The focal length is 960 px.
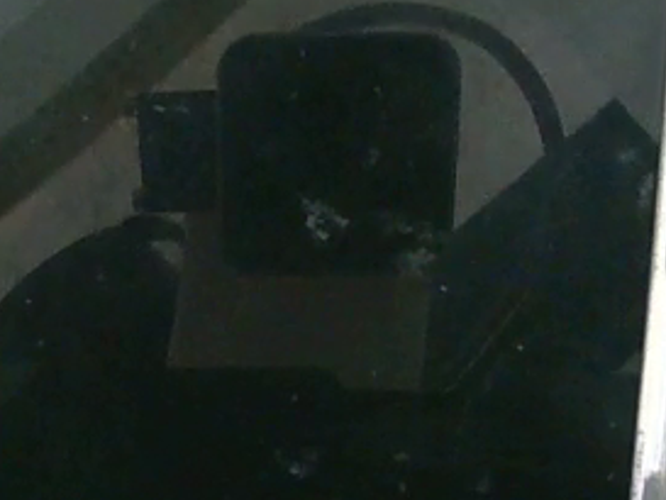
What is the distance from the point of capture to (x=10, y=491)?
0.089 metres

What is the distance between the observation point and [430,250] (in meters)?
0.090

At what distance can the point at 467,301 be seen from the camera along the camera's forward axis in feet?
0.298

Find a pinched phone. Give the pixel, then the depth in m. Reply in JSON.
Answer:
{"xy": [267, 262], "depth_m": 0.089}

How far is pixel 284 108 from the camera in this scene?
89mm

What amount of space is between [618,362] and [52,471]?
54 millimetres

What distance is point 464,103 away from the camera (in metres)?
0.090

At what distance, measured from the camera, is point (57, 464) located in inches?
3.51

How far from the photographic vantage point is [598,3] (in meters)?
0.090

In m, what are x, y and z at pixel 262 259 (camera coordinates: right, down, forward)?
(-0.007, 0.001, 0.089)

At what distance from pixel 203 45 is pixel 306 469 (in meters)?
0.041

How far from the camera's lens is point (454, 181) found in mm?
90

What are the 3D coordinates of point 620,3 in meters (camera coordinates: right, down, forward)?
(0.026, -0.023, 0.091)

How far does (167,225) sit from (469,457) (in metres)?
0.036

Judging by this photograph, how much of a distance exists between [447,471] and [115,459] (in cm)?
3.1
